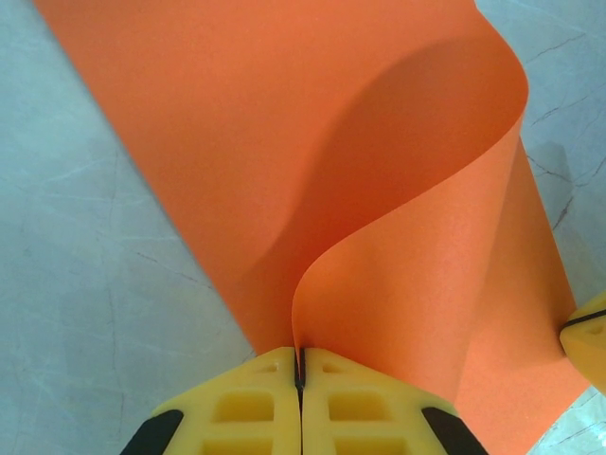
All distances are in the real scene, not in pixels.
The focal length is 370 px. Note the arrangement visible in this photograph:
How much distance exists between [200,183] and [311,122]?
0.097 feet

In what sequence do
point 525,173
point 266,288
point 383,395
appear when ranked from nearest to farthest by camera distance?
point 383,395 → point 266,288 → point 525,173

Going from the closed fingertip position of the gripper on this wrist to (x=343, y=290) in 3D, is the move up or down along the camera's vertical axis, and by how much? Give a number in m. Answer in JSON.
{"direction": "up", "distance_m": 0.020}

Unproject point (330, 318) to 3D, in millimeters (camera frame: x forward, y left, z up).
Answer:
(93, -8, -22)

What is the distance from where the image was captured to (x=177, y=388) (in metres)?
0.09

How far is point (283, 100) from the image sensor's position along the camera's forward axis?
0.09m

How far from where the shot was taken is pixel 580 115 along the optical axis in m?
0.11

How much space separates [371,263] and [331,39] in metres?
0.06

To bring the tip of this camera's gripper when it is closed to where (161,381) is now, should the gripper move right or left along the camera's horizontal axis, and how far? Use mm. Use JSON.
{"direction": "left", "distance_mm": 32}

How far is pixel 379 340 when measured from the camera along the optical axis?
0.10 meters

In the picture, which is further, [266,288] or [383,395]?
[266,288]

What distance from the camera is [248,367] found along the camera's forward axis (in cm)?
7.8

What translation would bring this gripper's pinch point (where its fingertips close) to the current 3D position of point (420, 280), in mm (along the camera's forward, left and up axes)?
(5, -32, 22)

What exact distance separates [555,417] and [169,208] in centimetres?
14.2

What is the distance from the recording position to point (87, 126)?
0.07m

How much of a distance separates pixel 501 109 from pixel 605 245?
64mm

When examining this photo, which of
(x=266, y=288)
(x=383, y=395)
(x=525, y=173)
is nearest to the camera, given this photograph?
(x=383, y=395)

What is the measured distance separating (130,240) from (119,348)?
0.080 feet

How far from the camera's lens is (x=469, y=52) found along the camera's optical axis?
0.10 meters

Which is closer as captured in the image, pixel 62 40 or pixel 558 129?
pixel 62 40

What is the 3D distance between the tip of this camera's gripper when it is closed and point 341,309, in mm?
18

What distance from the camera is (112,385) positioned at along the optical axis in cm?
8.3

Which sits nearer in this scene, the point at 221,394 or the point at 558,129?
the point at 221,394

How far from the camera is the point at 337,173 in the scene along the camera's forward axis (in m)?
0.09

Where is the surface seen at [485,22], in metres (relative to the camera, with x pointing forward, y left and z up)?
(0.099, -0.051, 0.056)

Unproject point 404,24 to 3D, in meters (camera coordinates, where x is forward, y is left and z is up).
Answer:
(0.092, -0.027, 0.051)

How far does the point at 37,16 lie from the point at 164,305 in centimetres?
6.3
